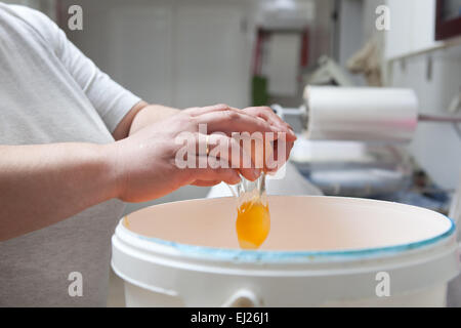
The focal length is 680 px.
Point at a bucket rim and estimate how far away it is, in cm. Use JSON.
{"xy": [291, 253], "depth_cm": 67.7}
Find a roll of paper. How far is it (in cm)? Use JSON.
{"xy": [361, 114], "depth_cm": 157.5}
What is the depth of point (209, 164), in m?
0.82
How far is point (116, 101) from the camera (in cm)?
127.7
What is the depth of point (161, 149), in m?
0.79
